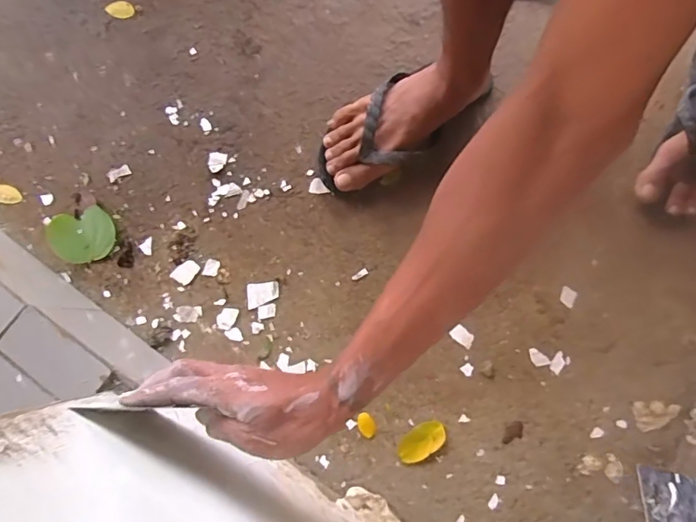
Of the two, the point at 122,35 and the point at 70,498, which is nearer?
the point at 70,498

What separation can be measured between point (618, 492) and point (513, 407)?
0.462ft

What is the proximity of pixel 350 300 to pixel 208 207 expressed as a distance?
0.202 m

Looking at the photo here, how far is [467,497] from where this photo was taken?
1.794 feet

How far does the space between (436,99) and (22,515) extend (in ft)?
1.608

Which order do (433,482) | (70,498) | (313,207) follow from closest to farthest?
1. (70,498)
2. (433,482)
3. (313,207)

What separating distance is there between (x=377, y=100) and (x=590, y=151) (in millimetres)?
323

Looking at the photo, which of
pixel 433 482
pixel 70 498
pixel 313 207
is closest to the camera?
pixel 70 498

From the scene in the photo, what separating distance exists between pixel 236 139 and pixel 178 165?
7.6 centimetres

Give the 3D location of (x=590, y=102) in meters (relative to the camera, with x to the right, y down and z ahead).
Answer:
(0.130, -0.085, 0.272)

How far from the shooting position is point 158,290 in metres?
0.589

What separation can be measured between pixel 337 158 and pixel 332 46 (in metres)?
0.161

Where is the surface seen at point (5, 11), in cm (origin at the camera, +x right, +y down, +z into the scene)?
(-44.0, -32.0, 65.2)

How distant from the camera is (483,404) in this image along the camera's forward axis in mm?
569

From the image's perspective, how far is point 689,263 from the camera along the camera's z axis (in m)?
0.607

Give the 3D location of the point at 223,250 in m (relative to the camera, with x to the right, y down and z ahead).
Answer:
(-0.146, -0.012, 0.594)

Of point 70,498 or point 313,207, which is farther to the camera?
point 313,207

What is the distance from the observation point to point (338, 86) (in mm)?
634

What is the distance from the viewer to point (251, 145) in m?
0.619

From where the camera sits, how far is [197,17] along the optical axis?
2.135 ft

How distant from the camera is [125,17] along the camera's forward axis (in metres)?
0.652

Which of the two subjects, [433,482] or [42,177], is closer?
[433,482]

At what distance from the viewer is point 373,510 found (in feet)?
1.763
